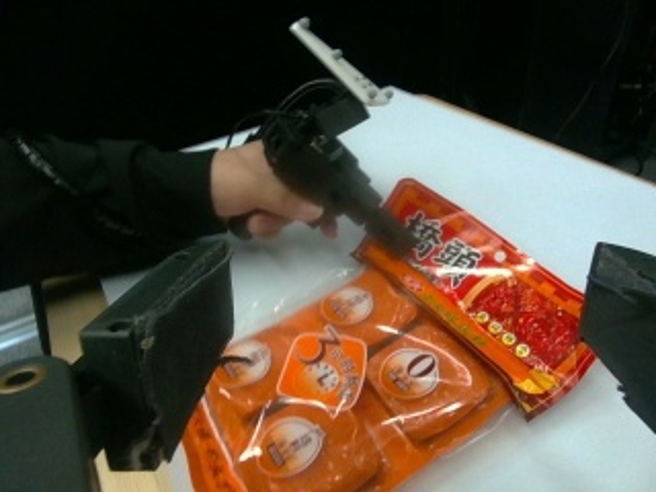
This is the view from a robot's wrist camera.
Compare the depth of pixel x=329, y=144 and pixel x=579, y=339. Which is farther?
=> pixel x=329, y=144
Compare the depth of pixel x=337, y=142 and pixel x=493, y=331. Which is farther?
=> pixel x=337, y=142
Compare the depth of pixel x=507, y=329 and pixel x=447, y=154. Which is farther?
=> pixel x=447, y=154
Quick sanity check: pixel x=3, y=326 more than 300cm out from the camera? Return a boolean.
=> false
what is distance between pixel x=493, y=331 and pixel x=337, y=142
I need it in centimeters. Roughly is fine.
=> 18
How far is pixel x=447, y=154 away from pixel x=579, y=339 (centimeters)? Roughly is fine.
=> 31
